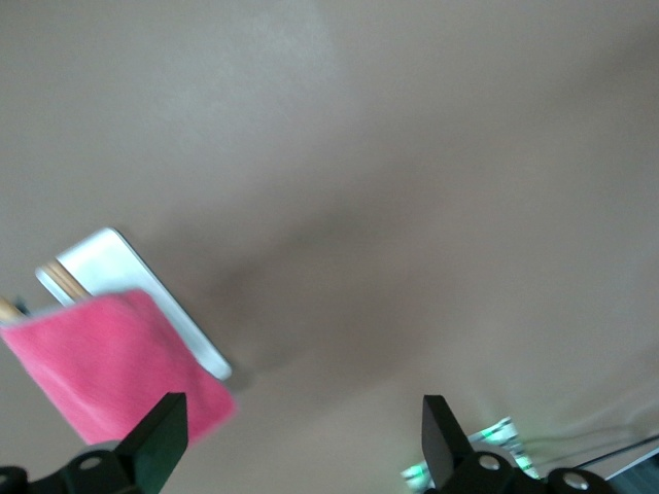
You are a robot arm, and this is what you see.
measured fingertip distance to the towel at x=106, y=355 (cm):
31
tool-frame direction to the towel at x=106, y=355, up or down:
down
